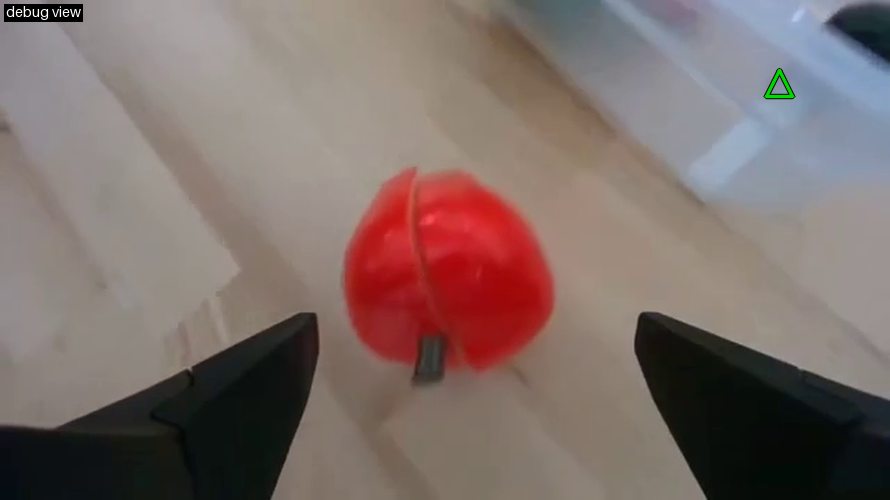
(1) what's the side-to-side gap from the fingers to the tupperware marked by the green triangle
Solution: Right: 112 mm
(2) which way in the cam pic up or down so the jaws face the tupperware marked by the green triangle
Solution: Up
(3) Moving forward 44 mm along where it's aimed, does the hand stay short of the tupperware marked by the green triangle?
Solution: Yes
